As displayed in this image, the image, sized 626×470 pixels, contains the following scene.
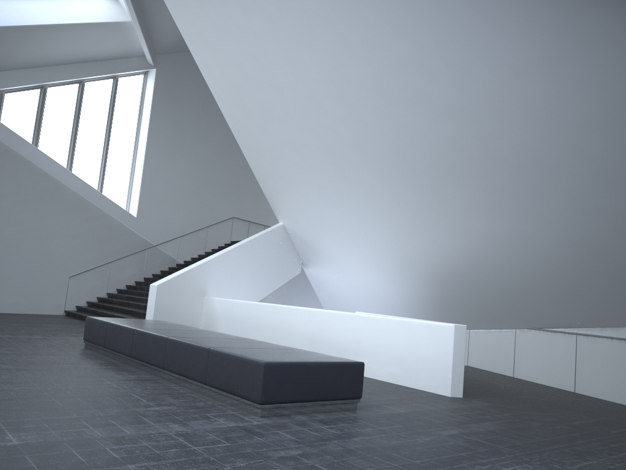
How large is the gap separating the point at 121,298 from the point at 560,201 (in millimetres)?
14458

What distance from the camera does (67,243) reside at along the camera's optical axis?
18.1 metres

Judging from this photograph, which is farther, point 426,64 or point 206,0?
point 206,0

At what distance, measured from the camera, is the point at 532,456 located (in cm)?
504

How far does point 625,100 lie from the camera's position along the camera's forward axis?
6.48 meters

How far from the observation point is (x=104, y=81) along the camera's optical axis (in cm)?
1984

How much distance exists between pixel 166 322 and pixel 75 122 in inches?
456

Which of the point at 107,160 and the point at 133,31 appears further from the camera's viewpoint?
the point at 107,160

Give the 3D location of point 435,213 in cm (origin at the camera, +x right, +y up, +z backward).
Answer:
(252, 43, -1114)

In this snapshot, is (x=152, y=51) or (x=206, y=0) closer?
(x=206, y=0)

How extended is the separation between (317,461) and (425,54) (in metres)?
6.27

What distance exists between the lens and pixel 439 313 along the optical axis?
14.3 meters

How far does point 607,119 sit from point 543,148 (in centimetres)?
114

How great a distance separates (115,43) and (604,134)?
54.2 ft

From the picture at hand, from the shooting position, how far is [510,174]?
345 inches

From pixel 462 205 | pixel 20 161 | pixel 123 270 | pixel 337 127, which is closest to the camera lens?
pixel 462 205

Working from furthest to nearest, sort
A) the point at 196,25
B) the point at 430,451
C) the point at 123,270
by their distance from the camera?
the point at 123,270 > the point at 196,25 > the point at 430,451

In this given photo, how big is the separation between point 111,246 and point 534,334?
1444cm

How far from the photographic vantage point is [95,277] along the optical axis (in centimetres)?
1893

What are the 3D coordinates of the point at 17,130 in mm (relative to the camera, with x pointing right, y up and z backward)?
(-9426, 3324, -17288)

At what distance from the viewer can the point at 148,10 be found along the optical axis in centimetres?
1795

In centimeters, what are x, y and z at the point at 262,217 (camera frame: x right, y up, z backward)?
(-245, 85, -2637)

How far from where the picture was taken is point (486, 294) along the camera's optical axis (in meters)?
11.9
